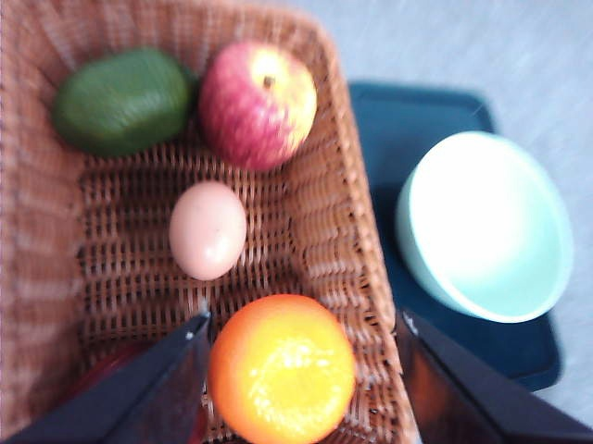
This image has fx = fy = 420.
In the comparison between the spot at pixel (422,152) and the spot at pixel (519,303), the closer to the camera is the spot at pixel (519,303).
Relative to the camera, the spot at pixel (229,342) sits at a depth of 216 millimetres.
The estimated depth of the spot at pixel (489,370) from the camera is 90 millimetres.
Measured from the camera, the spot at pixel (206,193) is 243 millimetres away.
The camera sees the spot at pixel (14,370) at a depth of 174 millimetres.
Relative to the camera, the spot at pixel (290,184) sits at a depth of 301 millimetres.
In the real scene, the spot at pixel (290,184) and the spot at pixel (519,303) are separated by 186 millimetres, point to point.
